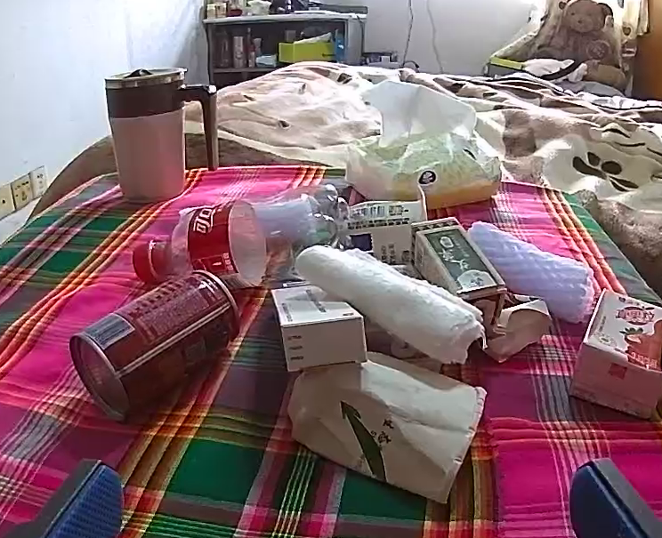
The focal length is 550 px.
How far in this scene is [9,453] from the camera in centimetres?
23.1

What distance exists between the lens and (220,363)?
0.307m

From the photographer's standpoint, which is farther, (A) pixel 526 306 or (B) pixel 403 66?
(B) pixel 403 66

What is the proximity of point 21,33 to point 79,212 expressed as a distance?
3.945ft

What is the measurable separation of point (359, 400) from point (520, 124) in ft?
2.955

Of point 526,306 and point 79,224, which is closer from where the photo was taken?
point 526,306

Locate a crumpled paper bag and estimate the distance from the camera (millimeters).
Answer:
(387, 421), 225 millimeters

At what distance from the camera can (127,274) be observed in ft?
1.302

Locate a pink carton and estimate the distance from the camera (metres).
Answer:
(622, 349), 0.258 metres

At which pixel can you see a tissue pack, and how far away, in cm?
[426,162], 49.8 cm

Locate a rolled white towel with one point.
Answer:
(391, 296)

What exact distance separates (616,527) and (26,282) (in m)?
0.434

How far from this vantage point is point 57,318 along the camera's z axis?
13.58 inches

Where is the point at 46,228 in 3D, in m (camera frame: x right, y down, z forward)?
(-0.278, -0.044, 0.484)

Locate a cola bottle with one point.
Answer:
(199, 238)

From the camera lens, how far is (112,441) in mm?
247

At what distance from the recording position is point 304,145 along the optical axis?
0.873 meters

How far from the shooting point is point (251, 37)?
2499mm

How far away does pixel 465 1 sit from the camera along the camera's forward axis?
8.261ft

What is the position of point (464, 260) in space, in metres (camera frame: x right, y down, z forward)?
(0.075, -0.005, 0.300)

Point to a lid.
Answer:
(145, 78)

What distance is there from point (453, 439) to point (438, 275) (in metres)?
0.107

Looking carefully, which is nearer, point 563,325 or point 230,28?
point 563,325
